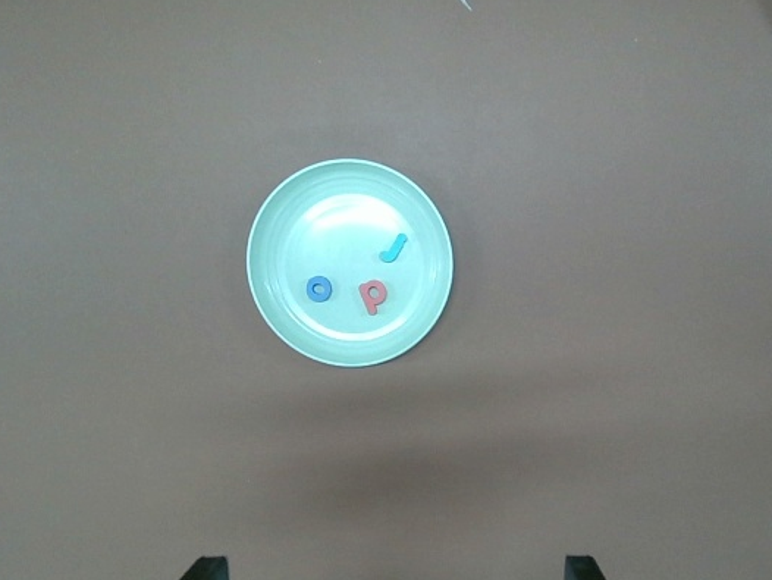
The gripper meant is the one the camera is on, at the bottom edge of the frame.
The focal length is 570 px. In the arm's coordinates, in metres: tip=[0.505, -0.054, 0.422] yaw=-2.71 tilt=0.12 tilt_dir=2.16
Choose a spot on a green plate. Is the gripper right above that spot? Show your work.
Green plate: pixel (329, 218)
Spot straight below the gripper: (415, 331)
Gap right in the image ≈ -0.082 m
Gap up in the image ≈ 0.111 m
Image right, in the arm's axes = (cos(yaw), sin(yaw)) = (cos(-2.71), sin(-2.71)) = (-0.908, -0.418)
Image up, in the arm's axes = (-sin(yaw), cos(yaw)) = (0.418, -0.908)
Move = gap right × image right + gap up × image up = -0.082 × (-0.908, -0.418) + 0.111 × (0.418, -0.908) = (0.121, -0.067) m
Target = tip + move = (0.505, -0.054) + (0.121, -0.067) = (0.626, -0.121) m
Length of the move = √(0.121² + (-0.067)²) = 0.138 m
Lined up (within 0.02 m)? 0.138 ≥ 0.02, so no
